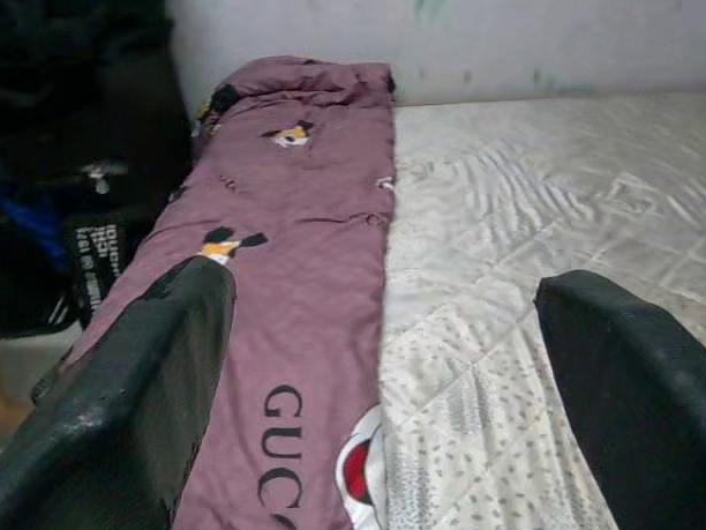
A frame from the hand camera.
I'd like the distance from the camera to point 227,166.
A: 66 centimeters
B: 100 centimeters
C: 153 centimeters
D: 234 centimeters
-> B: 100 centimeters
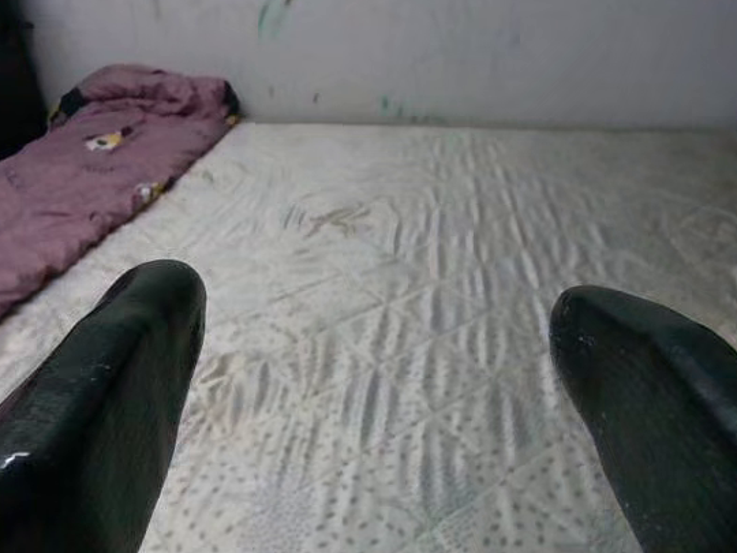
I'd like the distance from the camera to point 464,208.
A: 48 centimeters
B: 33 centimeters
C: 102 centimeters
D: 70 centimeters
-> C: 102 centimeters
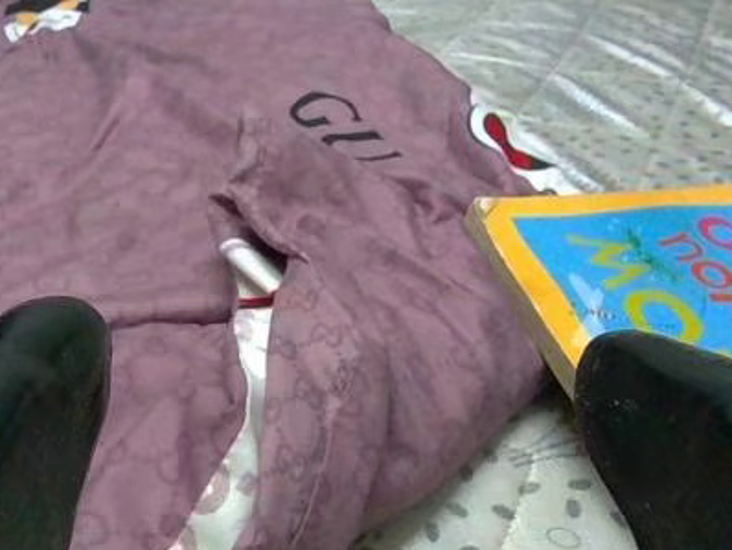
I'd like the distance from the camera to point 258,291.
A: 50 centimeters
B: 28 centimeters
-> B: 28 centimeters
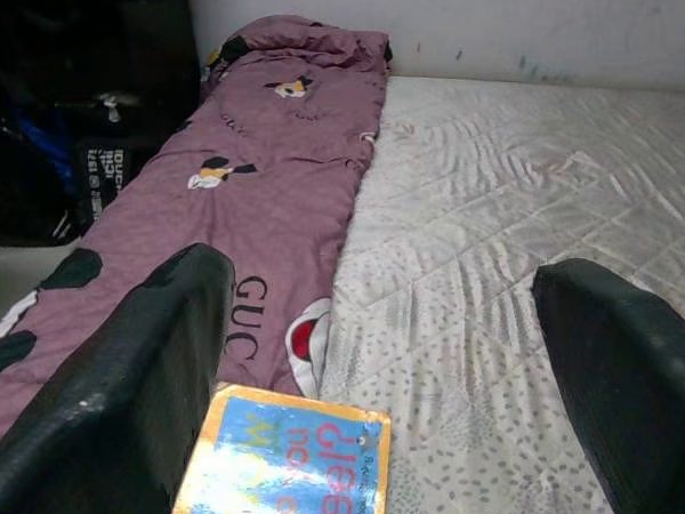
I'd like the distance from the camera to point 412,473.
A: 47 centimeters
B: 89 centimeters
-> A: 47 centimeters
